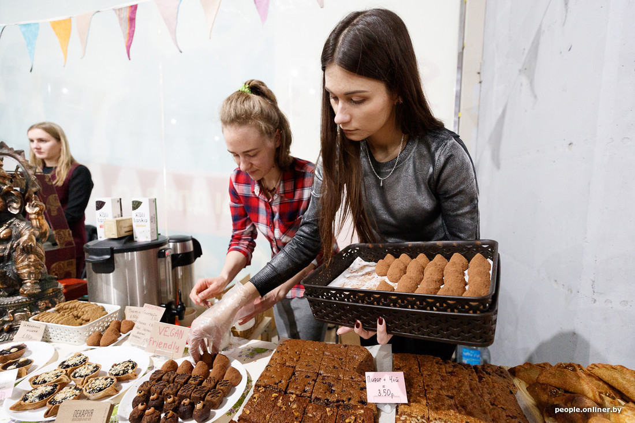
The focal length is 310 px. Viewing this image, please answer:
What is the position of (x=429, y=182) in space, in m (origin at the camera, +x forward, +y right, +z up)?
(1.25, 0.45, 0.12)

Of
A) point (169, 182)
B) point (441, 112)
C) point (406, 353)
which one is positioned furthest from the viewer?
point (169, 182)

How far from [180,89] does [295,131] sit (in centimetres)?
129

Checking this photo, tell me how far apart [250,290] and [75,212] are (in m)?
2.65

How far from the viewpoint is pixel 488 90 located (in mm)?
2574

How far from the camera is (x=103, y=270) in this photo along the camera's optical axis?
1766mm

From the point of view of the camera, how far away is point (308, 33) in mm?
2930

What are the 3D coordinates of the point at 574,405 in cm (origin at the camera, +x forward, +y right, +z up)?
(95, 78, -59)

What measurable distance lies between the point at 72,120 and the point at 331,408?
419 cm

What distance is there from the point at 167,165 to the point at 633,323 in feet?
12.1

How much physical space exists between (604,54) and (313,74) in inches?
88.0

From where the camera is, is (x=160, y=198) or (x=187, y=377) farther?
(x=160, y=198)

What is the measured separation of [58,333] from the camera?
1.55 m

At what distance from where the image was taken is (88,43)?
3436 millimetres

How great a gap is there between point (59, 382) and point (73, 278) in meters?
1.58

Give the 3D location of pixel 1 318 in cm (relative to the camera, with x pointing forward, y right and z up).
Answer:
(159, -161, -55)

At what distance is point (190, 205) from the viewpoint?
11.2ft

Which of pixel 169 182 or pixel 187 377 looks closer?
pixel 187 377

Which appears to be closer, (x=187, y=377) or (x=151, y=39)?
(x=187, y=377)

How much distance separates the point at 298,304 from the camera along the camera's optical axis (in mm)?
2002

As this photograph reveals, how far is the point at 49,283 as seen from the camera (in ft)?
5.79

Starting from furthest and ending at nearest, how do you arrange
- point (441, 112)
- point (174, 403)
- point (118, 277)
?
1. point (441, 112)
2. point (118, 277)
3. point (174, 403)

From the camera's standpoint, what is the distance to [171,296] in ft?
6.59
